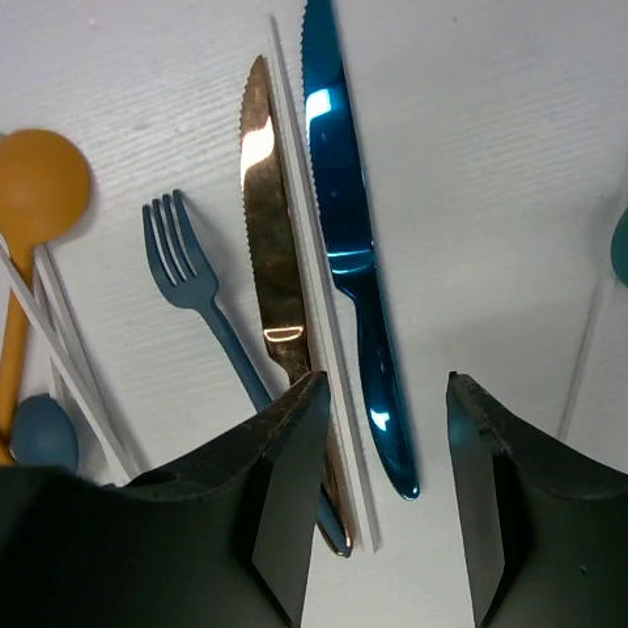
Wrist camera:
(1) Relative to the gripper, how far over to the left or right is the blue knife near [330, 127]?
Solution: Left 0.022 m.
(2) Between the dark knife near [272, 247] and the pale chopstick near [118, 457], which sits closer to the tool tip?
Solution: The dark knife.
(3) Is the pointing axis of your fingers within 0.05 m of the dark blue fork near [182, 271]?
Solution: Nope.
